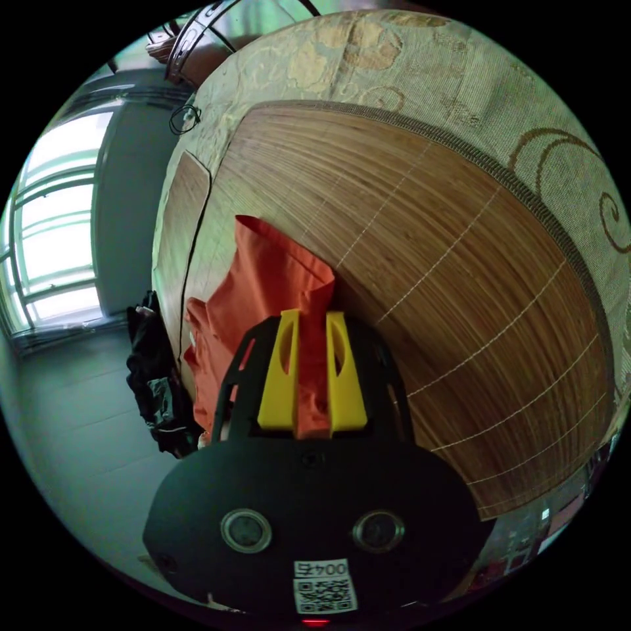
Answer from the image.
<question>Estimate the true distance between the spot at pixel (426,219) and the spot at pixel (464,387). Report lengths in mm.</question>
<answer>about 125 mm</answer>
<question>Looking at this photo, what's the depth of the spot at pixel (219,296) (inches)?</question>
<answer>about 10.4 in</answer>
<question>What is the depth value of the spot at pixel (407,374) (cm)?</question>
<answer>about 13.4 cm</answer>
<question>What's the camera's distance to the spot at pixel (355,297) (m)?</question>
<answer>about 0.153 m</answer>
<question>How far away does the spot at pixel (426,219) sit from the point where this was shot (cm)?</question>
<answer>about 10.4 cm</answer>
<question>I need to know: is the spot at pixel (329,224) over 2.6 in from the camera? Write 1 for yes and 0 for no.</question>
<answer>1</answer>
